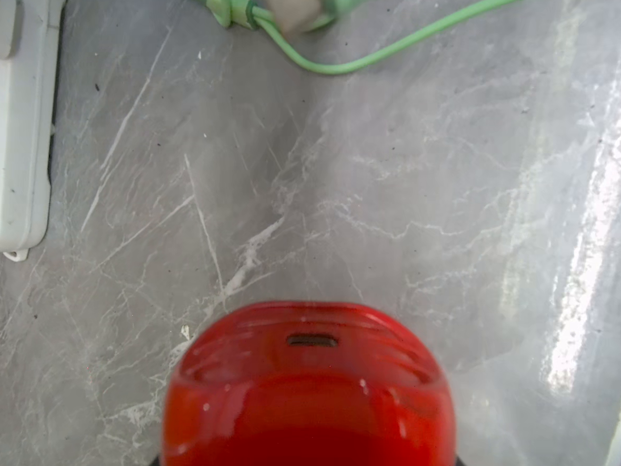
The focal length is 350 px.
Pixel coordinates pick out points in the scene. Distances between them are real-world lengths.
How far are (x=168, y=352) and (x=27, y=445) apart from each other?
162mm

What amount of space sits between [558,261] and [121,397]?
0.798 ft

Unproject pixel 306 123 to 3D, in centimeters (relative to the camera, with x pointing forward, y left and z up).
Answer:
(16.2, 0.2, 4.6)

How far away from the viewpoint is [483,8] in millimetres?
135

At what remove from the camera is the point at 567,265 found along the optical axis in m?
0.133

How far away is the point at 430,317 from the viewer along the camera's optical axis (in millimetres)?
151

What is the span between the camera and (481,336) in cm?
14.5

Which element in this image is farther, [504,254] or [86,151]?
[86,151]

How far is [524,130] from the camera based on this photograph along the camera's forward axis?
0.439ft

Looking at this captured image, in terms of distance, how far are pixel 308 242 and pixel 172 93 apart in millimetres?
102

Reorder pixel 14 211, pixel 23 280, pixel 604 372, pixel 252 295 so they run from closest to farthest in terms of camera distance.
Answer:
pixel 604 372 < pixel 252 295 < pixel 14 211 < pixel 23 280

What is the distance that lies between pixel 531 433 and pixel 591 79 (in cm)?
12.7

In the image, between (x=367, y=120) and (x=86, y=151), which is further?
(x=86, y=151)

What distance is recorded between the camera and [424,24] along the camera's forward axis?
14.2cm

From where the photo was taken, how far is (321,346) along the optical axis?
0.196ft

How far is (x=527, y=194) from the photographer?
0.135 metres

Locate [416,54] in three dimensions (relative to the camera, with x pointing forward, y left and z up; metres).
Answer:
(0.144, -0.042, 0.067)

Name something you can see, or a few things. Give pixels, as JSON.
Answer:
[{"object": "shaver", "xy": [307, 426]}]
